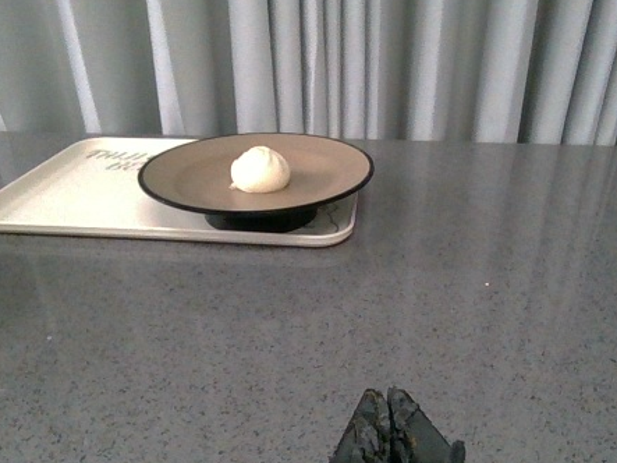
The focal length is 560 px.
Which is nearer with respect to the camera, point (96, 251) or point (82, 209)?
point (96, 251)

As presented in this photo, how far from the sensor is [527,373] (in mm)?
344

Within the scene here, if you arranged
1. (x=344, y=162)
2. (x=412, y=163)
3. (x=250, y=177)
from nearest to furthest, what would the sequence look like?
1. (x=250, y=177)
2. (x=344, y=162)
3. (x=412, y=163)

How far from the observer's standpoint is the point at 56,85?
88.0 cm

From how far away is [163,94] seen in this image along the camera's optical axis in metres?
0.81

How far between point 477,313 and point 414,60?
1.545 ft

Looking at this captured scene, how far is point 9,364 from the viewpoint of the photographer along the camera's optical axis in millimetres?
365

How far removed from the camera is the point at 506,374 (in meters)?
0.34

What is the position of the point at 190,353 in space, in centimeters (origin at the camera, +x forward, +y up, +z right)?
(37.0, -8.2, -7.9)

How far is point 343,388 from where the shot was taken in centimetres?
33.4

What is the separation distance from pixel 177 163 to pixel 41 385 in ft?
0.97

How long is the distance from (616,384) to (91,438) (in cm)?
31.5

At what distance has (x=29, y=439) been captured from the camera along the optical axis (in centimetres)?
30.3

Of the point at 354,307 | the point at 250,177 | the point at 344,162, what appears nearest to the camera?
the point at 354,307

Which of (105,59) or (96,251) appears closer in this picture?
(96,251)

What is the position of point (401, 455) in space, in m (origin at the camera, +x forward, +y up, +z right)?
(0.077, -0.032, 0.013)

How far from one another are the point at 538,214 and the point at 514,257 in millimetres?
107

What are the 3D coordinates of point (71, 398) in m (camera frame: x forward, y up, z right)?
(0.333, -0.101, -0.144)

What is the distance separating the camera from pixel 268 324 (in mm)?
398

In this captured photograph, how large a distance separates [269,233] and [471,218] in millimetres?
209

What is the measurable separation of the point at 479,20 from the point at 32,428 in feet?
2.31

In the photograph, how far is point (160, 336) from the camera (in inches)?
15.24

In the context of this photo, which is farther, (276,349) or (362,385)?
(276,349)
